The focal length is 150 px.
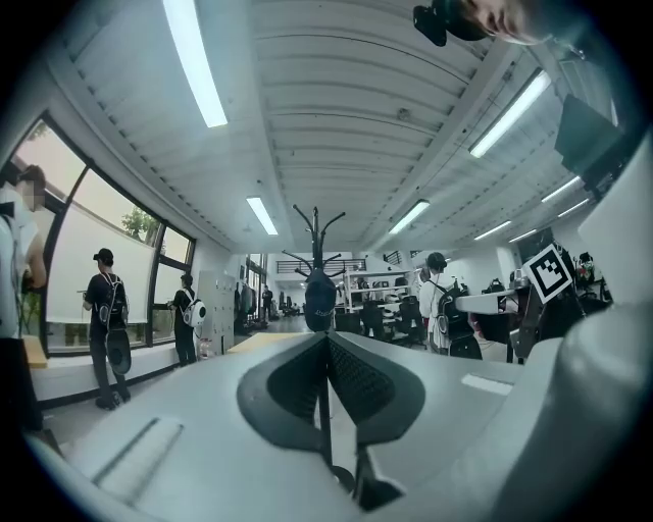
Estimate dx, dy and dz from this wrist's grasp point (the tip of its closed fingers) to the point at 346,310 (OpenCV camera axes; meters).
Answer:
(0.522, 1.317, 3.731)

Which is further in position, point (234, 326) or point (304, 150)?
point (234, 326)

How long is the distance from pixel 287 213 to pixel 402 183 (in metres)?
1.997

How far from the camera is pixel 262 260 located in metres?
4.576

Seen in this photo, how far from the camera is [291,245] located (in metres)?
4.084

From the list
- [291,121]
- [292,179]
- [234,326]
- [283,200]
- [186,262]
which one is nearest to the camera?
[291,121]

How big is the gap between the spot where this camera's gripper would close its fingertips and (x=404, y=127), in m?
2.024

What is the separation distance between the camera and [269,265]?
466.0cm

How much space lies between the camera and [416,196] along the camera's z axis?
7.811 ft

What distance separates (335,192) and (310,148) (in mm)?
882

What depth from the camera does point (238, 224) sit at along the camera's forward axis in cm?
309.4

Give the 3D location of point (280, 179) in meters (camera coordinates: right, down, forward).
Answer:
(-0.628, -1.069, 1.934)

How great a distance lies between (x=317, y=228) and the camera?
2.664ft

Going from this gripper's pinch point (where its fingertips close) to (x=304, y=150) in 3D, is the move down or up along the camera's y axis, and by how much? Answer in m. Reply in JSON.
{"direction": "up", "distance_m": 1.306}

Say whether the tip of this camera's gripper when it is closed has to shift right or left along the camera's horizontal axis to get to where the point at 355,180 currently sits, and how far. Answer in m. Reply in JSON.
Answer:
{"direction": "right", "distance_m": 0.428}

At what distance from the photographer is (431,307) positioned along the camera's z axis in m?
1.294

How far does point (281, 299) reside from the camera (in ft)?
15.534

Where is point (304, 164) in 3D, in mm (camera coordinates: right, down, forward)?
(-272, -1191, 1782)

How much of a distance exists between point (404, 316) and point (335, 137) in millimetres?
3342

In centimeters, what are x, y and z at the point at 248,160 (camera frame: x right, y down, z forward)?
(-96.0, -120.8, 160.6)

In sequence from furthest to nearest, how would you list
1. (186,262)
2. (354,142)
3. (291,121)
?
(186,262) → (354,142) → (291,121)

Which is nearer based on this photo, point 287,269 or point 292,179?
point 292,179

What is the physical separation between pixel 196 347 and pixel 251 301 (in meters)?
2.176

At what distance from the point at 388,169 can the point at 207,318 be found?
4.050 metres

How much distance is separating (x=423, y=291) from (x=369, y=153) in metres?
1.708

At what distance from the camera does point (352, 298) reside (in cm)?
366.1
